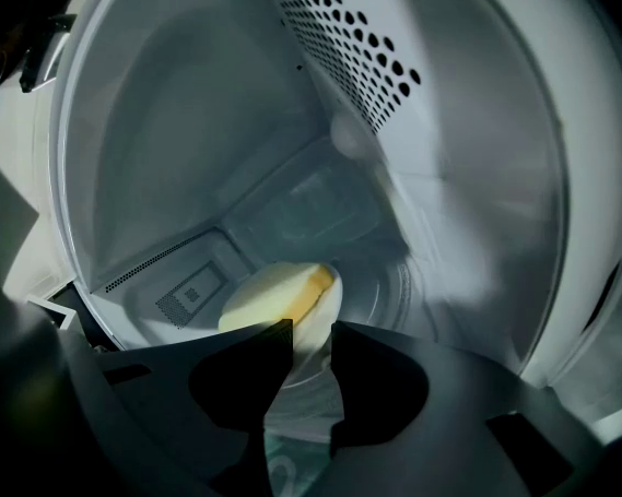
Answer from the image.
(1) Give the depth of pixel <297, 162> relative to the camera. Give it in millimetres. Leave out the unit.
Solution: 246
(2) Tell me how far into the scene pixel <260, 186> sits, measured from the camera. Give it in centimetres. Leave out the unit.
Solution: 27.4
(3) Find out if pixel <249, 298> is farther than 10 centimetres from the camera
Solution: Yes.
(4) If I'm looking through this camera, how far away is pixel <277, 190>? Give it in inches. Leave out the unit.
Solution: 10.8
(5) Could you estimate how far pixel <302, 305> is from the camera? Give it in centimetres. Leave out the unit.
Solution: 12.1
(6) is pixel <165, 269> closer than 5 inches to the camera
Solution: No.
